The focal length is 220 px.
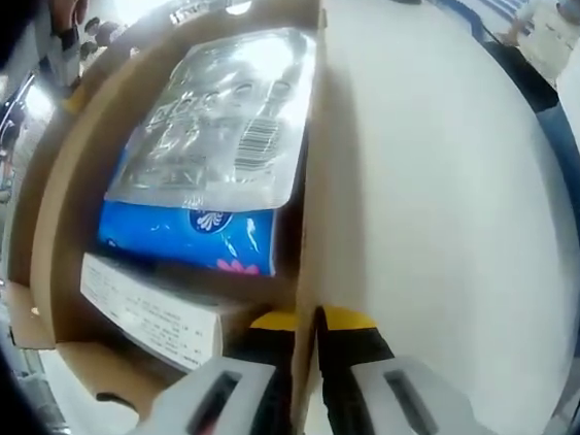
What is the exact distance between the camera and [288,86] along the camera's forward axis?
0.330 ft

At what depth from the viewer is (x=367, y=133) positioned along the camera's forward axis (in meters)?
0.143

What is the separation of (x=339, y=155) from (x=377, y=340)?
0.116m

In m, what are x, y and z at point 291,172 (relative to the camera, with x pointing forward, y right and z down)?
(0.080, 0.000, -0.017)

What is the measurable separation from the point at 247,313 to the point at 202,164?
72 millimetres

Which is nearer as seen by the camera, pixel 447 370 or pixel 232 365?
pixel 232 365

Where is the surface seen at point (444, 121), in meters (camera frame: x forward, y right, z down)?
(0.134, 0.126, -0.080)

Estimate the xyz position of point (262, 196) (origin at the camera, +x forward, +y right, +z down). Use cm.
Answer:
(7.8, -1.0, -0.8)

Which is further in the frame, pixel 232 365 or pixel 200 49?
pixel 200 49

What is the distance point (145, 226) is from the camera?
96 mm

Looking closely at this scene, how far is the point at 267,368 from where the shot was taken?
5.7 centimetres

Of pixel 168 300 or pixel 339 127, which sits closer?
pixel 168 300

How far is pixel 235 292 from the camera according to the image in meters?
0.113

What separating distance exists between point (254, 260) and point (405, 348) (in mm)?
102

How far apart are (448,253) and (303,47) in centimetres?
16.4

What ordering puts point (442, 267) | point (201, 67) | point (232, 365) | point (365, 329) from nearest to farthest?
point (232, 365), point (365, 329), point (442, 267), point (201, 67)

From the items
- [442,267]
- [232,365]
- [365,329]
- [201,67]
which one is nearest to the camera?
[232,365]

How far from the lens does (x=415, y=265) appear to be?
0.366ft

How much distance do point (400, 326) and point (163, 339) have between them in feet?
0.402

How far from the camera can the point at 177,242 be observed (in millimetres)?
91

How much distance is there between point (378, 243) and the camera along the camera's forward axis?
120mm

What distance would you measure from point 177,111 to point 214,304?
0.372 feet

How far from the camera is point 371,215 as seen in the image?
4.95 inches
